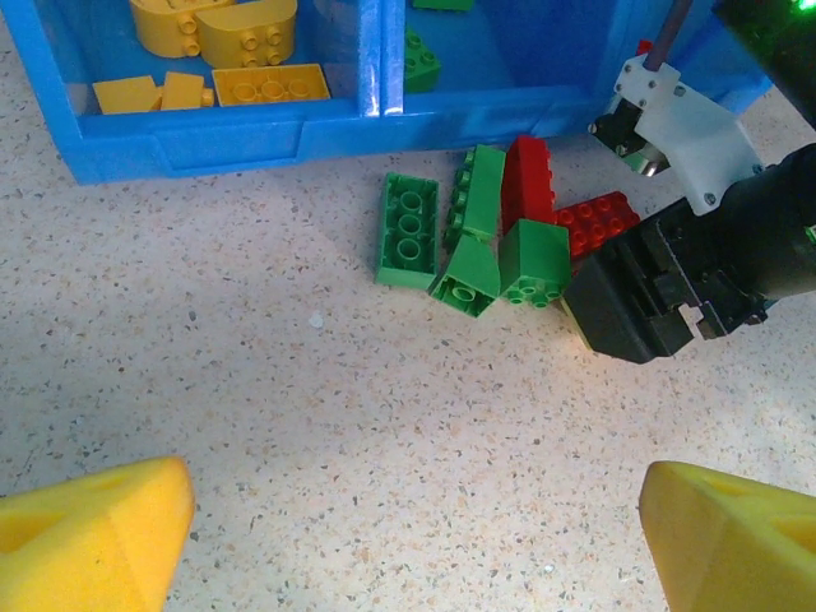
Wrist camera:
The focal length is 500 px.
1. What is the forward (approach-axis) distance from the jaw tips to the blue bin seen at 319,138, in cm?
Around 20.8 centimetres
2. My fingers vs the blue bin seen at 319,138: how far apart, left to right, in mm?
53 millimetres left
